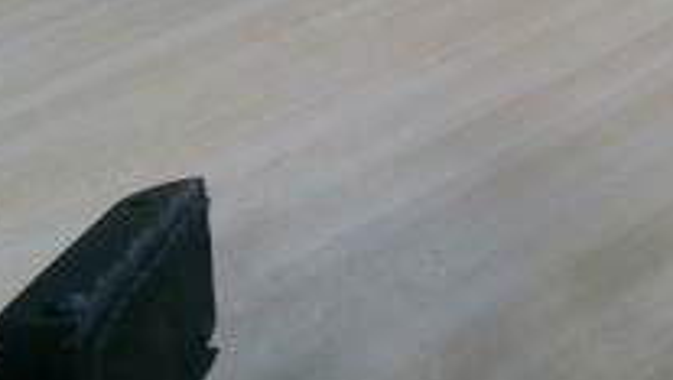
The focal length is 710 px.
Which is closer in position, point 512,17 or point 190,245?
point 190,245

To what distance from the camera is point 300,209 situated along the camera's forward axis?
14.1 centimetres

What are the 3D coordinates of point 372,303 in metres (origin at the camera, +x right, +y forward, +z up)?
(0.007, 0.130, -0.021)

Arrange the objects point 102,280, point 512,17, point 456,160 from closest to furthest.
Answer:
1. point 102,280
2. point 456,160
3. point 512,17

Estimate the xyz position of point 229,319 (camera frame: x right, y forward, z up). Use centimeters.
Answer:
(-1.9, 13.0, -2.3)

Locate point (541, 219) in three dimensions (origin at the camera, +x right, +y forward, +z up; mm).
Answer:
(41, 137, -6)

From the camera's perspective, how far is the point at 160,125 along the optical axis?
153mm

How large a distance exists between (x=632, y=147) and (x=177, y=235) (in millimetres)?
102

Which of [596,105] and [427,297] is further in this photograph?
[596,105]

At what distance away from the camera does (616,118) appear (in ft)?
0.487

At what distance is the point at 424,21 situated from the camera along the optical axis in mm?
166

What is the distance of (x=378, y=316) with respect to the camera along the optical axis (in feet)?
0.420

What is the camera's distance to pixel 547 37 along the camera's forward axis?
16.1cm

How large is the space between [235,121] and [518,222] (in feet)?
0.206

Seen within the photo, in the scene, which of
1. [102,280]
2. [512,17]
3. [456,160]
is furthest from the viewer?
[512,17]

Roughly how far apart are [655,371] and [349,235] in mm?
61

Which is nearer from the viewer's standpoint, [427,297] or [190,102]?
[427,297]

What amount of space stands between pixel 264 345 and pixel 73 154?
59 mm

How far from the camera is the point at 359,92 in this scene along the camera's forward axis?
15.5 cm

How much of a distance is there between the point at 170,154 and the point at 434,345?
67mm

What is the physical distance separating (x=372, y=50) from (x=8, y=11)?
0.086 metres

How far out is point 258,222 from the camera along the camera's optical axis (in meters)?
0.140

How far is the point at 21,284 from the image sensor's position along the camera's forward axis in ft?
0.445
